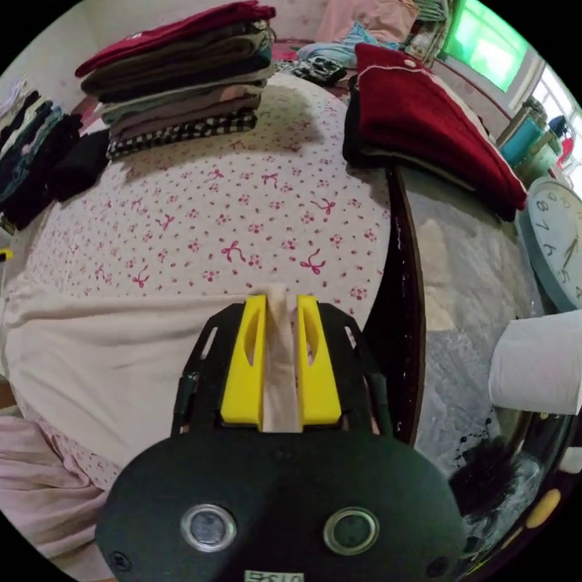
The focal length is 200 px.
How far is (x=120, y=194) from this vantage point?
0.353 meters

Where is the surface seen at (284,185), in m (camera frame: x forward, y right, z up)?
(0.349, -0.011, 0.199)

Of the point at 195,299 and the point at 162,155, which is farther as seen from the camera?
the point at 162,155

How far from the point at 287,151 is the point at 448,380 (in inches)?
20.24

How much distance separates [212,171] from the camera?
1.182 ft

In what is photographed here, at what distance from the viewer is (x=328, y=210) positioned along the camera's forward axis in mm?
335

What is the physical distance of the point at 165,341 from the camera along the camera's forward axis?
0.875 feet

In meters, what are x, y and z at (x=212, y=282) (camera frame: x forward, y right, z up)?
(0.295, -0.122, 0.015)

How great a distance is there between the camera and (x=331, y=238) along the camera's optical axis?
0.320 meters

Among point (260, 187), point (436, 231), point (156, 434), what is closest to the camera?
point (156, 434)

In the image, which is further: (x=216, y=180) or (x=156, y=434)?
(x=216, y=180)

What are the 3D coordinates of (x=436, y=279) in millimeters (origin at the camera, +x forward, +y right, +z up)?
(263, 224, 19)

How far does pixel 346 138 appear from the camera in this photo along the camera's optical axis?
13.00 inches

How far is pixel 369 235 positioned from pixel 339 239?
0.056 meters

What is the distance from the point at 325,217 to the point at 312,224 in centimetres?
2.9

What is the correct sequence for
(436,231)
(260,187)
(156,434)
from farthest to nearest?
1. (260,187)
2. (436,231)
3. (156,434)

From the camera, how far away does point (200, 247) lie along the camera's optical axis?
0.312m

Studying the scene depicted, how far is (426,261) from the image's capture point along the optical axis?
0.270m

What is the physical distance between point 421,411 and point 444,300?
0.165 m

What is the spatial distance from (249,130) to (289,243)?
13.65 inches

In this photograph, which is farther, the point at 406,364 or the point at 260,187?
the point at 260,187

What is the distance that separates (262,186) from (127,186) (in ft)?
1.181

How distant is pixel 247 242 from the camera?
0.315 metres
